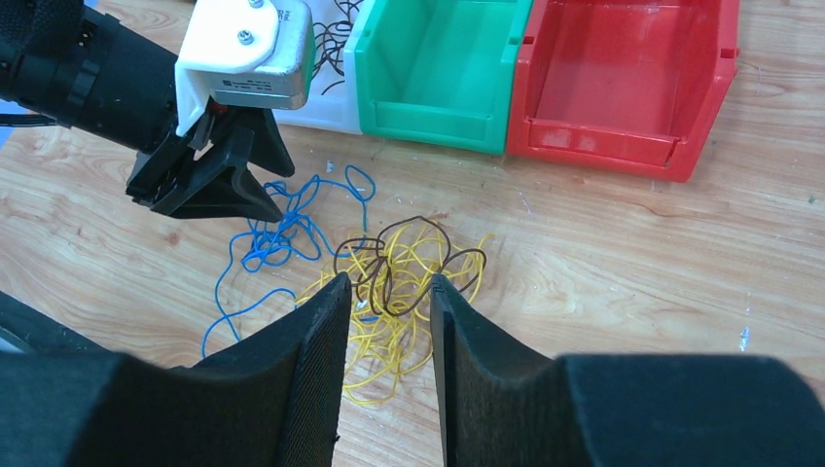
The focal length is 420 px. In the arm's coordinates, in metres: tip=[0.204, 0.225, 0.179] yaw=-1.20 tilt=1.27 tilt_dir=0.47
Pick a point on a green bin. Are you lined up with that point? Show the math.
Green bin: pixel (437, 49)
Going straight down, the gripper lands at: (466, 344)
Error right in the picture ≈ -0.013 m
Error up in the picture ≈ 0.268 m
Picture right, in the arm's axes = (cos(yaw), sin(yaw)) = (cos(-1.20), sin(-1.20)) = (0.362, -0.932)
Picture up, in the arm's axes = (-sin(yaw), cos(yaw)) = (0.932, 0.362)
Move = error right × picture right + error up × picture up = -0.013 × (0.362, -0.932) + 0.268 × (0.932, 0.362) = (0.245, 0.109) m
New position = tip + move = (0.204, 0.225) + (0.245, 0.109) = (0.449, 0.334) m
Distance to move = √(0.245² + 0.109²) = 0.268 m
Lined up (within 0.02 m)? 0.268 ≥ 0.02, so no
